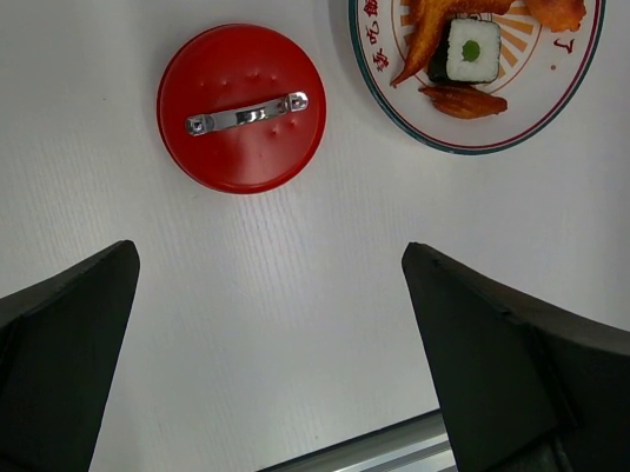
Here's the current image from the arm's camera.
Q1. If one arm comes in from the left edge of the photo and another from the right, which arm is nearer to the plate at (543, 62), left or right?
(A) right
(B) left
A1. A

Q2. To centre the plate at (543, 62) by extending the frame, which side should I extend, right or left?
(A) right
(B) left
A2. A

